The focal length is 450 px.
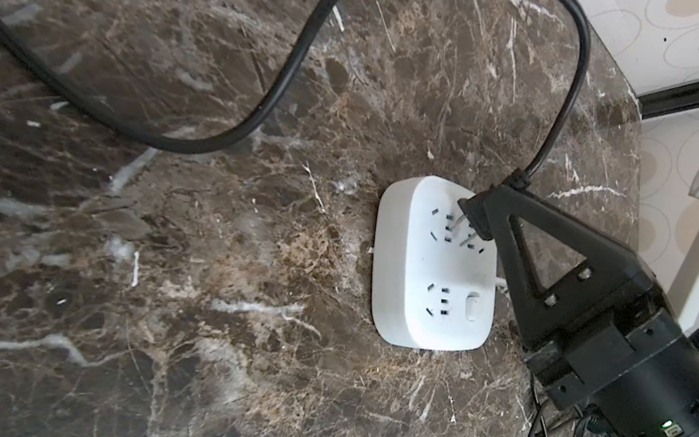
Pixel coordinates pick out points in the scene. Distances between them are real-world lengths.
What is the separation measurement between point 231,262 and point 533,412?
328mm

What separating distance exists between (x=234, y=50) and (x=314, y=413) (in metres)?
0.17

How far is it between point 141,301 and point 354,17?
7.25 inches

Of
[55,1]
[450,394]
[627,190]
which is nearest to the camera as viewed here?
[55,1]

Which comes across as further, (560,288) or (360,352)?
(360,352)

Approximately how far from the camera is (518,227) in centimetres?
24.0

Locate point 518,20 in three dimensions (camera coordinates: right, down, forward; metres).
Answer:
(0.157, -0.165, 0.415)

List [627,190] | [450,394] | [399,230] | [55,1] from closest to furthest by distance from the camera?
[55,1], [399,230], [450,394], [627,190]

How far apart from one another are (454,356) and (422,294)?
91 mm

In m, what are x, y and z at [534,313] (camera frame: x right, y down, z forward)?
(0.097, 0.047, 0.218)

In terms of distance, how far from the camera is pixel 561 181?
0.46 metres

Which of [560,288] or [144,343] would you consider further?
[560,288]

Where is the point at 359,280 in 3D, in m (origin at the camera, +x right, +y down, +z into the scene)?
(0.007, 0.035, 0.257)

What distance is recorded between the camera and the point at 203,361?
19.4 centimetres

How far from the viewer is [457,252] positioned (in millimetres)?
273

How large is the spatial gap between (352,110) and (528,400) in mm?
296

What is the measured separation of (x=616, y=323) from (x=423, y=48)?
0.21 m

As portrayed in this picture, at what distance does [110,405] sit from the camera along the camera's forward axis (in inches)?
6.71

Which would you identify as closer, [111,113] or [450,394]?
[111,113]

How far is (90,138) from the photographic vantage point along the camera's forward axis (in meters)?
0.18

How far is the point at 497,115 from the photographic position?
1.234 ft

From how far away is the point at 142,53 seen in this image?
195 millimetres

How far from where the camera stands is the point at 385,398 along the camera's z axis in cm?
26.2
